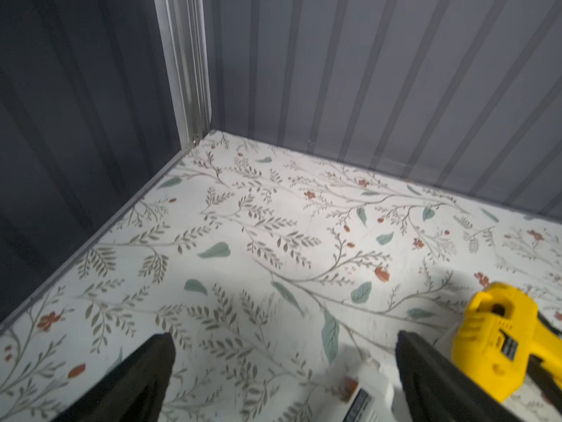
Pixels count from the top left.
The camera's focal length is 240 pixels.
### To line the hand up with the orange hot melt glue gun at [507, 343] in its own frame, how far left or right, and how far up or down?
Right by 156 mm; down by 62 mm

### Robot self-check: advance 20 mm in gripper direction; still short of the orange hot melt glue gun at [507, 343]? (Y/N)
Y

